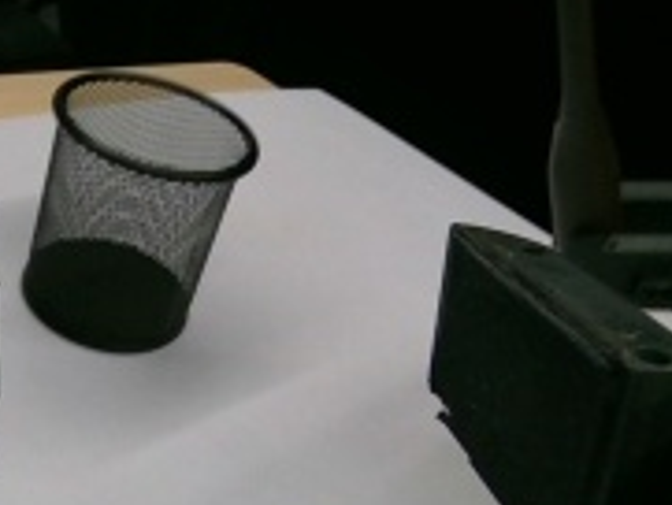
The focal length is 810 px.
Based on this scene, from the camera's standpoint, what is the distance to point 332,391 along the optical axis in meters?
0.396

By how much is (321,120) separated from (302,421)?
36.3 cm

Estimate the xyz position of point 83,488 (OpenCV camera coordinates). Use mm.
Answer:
(-94, 89, 288)

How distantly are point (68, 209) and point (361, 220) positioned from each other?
267mm

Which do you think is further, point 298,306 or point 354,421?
point 298,306

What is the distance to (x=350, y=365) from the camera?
420mm

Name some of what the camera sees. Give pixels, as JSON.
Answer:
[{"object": "mesh cup", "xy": [142, 213]}]

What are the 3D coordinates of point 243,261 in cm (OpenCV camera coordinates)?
(-5.4, 0.5, 46.1)

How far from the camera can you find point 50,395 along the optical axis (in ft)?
1.044

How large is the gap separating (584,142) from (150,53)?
1.472 metres

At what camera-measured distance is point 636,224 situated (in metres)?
0.272

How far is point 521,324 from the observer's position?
9.4cm

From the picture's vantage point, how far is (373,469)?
36.2cm

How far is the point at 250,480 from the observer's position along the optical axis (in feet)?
1.074

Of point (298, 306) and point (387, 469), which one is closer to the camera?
point (387, 469)

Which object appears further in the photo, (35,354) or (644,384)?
(35,354)

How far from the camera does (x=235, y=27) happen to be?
155.8cm

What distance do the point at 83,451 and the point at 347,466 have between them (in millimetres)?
118
